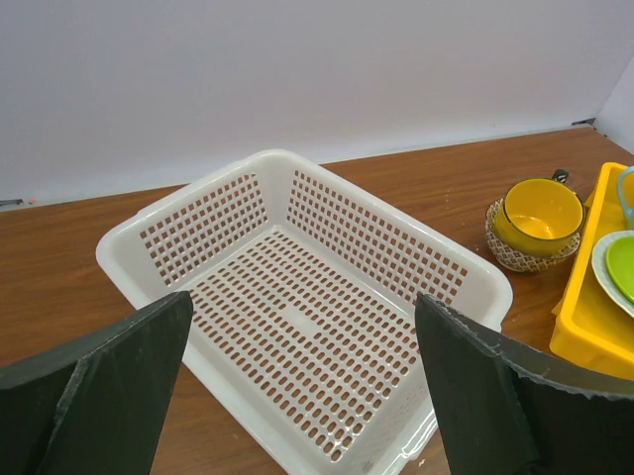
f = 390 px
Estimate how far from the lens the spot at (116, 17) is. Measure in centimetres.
47.0 centimetres

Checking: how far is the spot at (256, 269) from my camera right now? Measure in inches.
19.6 inches

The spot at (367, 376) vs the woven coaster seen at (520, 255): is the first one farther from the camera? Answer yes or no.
no

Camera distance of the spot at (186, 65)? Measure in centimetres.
53.1 centimetres

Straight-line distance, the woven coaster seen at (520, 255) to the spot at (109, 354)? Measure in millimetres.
471 millimetres

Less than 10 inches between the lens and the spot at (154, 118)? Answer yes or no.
no

